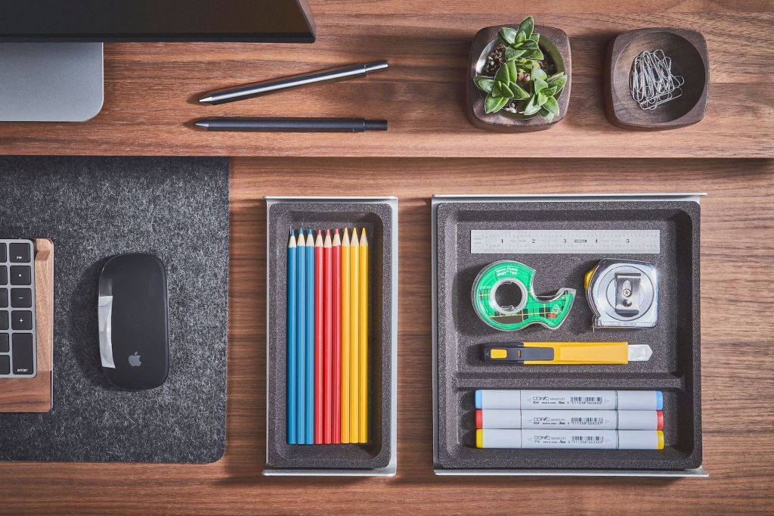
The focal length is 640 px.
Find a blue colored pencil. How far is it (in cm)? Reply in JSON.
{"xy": [300, 340], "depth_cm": 52.5}
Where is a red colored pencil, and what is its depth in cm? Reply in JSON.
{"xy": [319, 339], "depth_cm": 52.5}
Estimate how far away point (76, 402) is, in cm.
53.1
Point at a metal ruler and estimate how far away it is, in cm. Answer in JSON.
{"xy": [565, 242], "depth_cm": 53.1}
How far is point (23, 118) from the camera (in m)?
0.470
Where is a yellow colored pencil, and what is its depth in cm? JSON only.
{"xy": [345, 337], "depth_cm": 52.5}
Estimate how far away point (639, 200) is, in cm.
52.4
